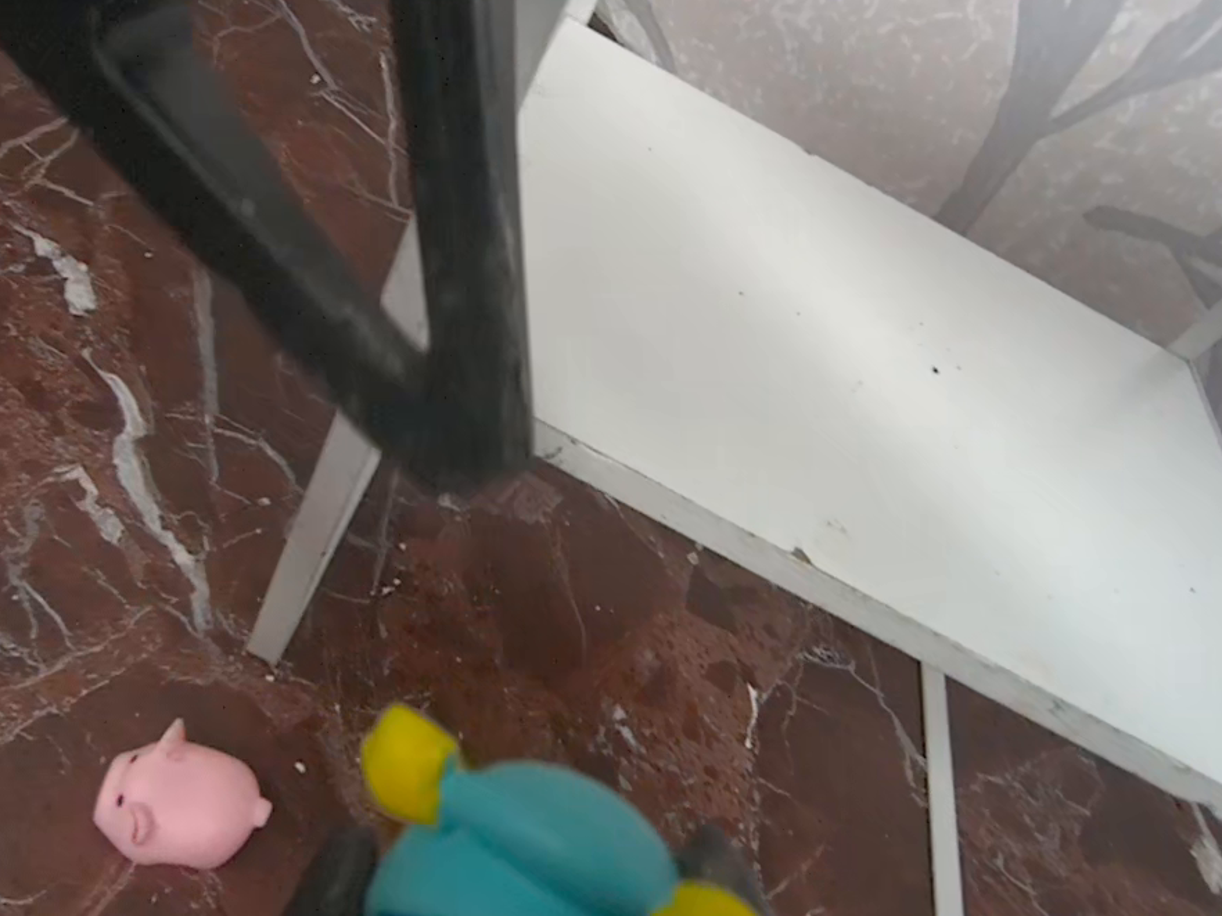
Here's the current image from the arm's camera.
### Estimate the width of the pink pig: is it below 3 cm? Reply YES or NO.
NO

### Say right or left: which way should the pink pig move to be centred horizontally in this photo?
right

